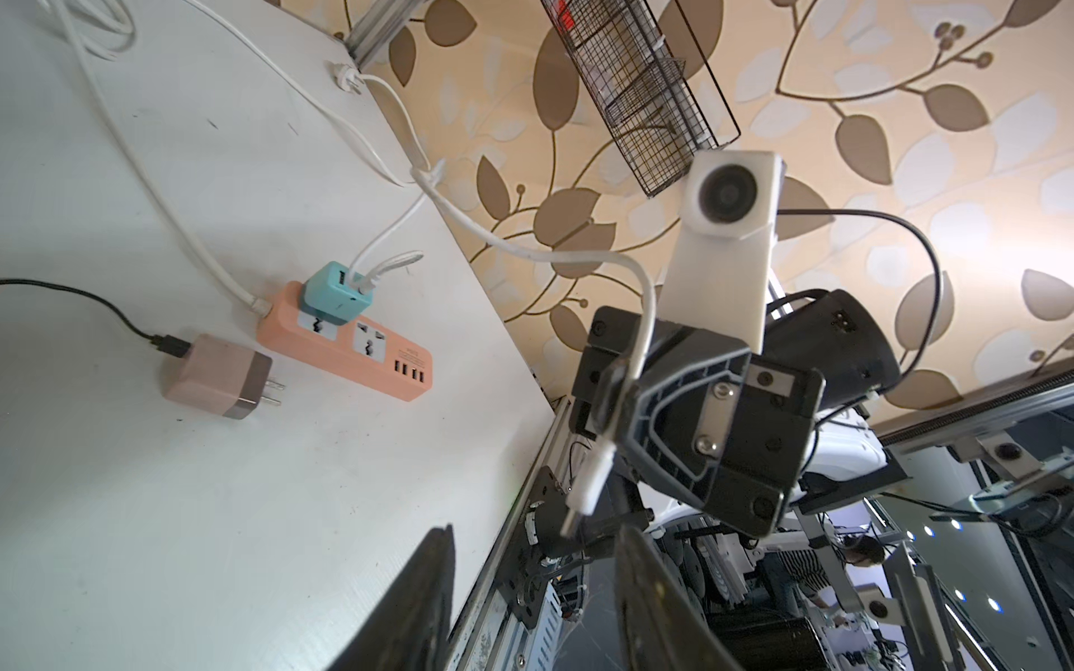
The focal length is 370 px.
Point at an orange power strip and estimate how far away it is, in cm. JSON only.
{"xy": [356, 350], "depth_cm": 33.5}
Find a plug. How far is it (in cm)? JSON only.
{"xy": [221, 381], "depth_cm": 24.6}
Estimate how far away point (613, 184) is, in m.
0.646
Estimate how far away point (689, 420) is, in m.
0.165
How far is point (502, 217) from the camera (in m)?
0.716
